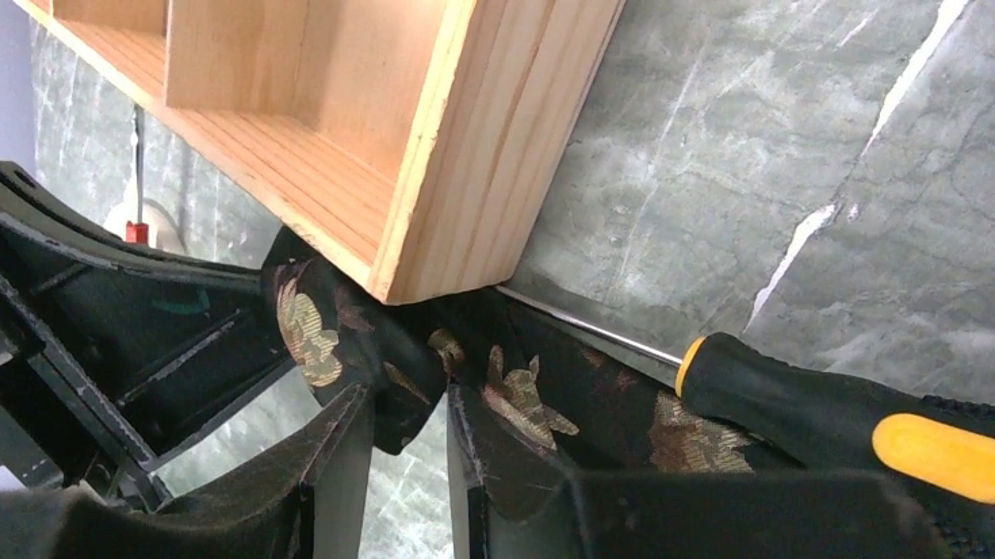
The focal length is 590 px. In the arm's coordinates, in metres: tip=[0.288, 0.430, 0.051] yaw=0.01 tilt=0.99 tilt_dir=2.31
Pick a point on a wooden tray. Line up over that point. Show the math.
Wooden tray: pixel (383, 111)
Going straight down, the gripper lands at: (409, 395)
Offset right in the image ≈ -0.041 m
Offset up in the image ≈ 0.076 m
Image right, in the arm's axes = (cos(yaw), sin(yaw)) = (cos(0.01), sin(0.01)) = (1.000, 0.010)
Image up, in the arm's axes = (-sin(yaw), cos(yaw)) = (-0.010, 1.000)
Move = offset right · image right + offset up · image up = -0.041 · (1.000, 0.010) + 0.076 · (-0.010, 1.000) = (-0.042, 0.076) m
Target = tip + move = (0.288, 0.430) + (-0.042, 0.076) = (0.246, 0.506) m
Distance to move = √((-0.042)² + 0.076²) = 0.087 m
Lined up before the move (within 0.02 m)? 0.087 ≥ 0.02, so no
